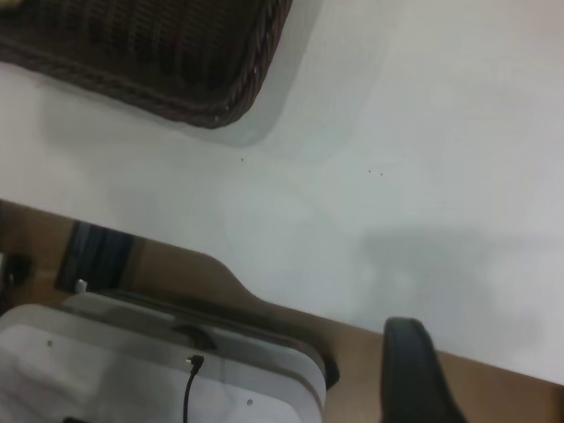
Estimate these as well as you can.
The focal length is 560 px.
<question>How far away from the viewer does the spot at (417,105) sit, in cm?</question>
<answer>45.5cm</answer>
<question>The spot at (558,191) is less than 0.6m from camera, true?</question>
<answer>Yep</answer>
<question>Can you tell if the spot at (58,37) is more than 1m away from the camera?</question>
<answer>Nope</answer>
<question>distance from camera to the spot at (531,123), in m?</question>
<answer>0.444m</answer>
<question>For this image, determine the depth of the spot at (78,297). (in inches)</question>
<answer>40.2in</answer>
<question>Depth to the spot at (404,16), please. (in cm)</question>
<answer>45.8cm</answer>
